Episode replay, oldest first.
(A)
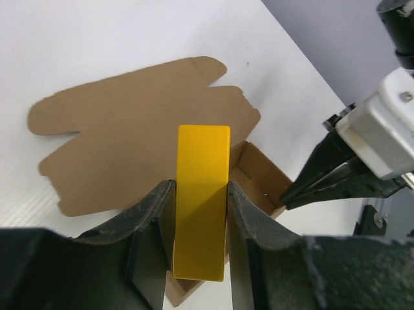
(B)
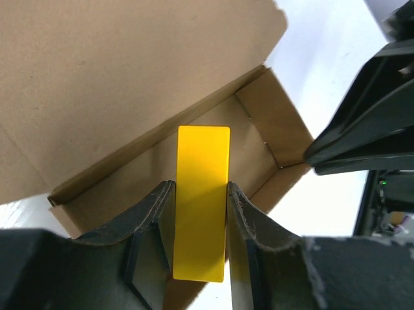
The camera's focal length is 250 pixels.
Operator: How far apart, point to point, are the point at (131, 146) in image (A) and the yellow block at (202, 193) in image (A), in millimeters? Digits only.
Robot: 180
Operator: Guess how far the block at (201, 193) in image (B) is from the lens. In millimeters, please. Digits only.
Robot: 139
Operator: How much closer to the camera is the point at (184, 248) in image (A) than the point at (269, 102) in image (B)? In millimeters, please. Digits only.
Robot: 87
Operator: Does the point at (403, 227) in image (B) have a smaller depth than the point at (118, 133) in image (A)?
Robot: no
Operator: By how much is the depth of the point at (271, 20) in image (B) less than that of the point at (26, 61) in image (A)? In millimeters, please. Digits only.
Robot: 63
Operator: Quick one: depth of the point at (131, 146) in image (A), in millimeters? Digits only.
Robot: 293
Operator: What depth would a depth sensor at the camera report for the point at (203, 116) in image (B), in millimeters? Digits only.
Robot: 222
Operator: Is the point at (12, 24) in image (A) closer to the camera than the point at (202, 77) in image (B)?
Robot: no
